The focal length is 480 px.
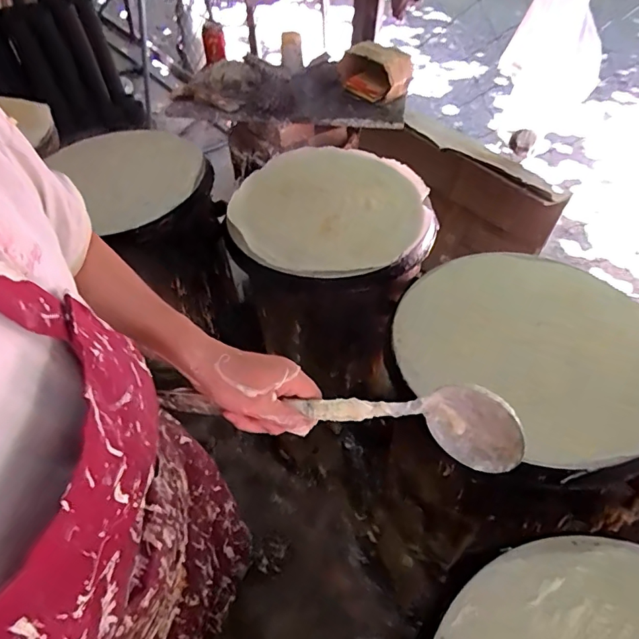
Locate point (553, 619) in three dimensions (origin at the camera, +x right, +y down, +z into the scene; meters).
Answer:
(0.231, 0.296, 0.475)

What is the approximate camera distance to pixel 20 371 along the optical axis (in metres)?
0.235

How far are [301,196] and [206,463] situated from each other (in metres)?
0.544

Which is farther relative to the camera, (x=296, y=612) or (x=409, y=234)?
(x=296, y=612)

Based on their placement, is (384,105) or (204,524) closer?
(204,524)

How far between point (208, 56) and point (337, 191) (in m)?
0.690

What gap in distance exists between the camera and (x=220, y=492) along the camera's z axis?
0.722 m

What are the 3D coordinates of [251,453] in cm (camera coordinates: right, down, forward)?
(-20.5, 40.5, 145.9)

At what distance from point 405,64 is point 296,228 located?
63.9cm

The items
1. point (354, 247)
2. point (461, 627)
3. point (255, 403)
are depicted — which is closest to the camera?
point (255, 403)

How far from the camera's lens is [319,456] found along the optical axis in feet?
4.603

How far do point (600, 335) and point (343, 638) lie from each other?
909mm

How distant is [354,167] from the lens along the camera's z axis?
1012 mm

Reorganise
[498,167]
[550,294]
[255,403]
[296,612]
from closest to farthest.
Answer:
[255,403] < [550,294] < [296,612] < [498,167]

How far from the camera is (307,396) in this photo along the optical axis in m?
0.448

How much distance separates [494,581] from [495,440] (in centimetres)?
16.7

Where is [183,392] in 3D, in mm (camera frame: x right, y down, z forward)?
(-126, 68, 445)

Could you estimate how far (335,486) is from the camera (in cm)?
139.2

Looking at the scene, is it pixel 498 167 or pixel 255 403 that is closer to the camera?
pixel 255 403

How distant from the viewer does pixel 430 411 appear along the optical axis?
1.535 feet

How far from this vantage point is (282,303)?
36.81 inches

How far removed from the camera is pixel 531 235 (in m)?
1.658

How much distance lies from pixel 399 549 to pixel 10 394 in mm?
1242
